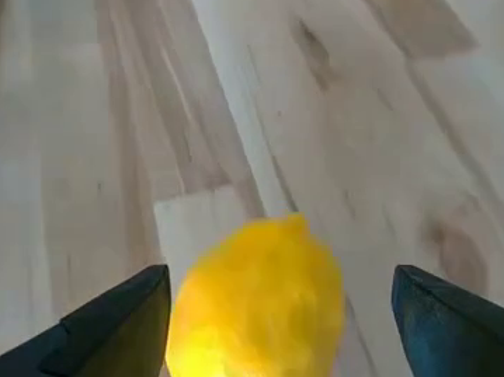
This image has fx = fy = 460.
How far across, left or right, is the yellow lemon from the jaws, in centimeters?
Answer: left by 0.7
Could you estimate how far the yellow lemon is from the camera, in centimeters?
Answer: 11.7
